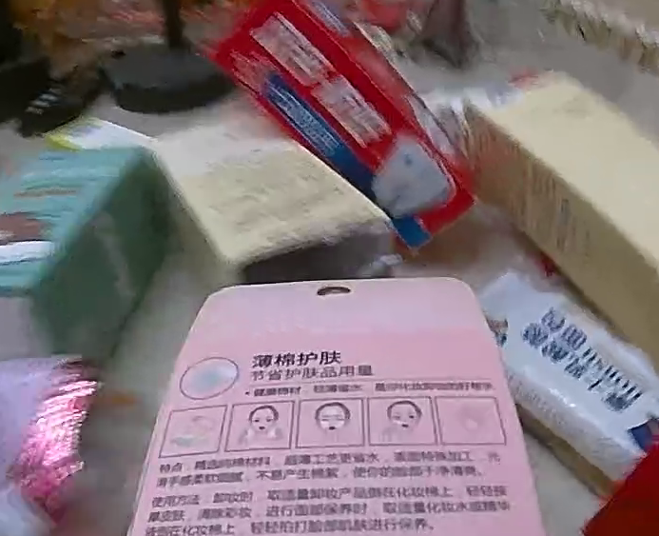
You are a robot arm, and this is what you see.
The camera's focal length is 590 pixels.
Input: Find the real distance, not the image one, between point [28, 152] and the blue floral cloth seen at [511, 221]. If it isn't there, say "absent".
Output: absent
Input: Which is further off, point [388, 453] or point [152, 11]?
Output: point [152, 11]
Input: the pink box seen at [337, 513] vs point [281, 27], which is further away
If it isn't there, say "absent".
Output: Point [281, 27], I'd say.
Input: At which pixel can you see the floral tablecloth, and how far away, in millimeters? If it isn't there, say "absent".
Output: absent
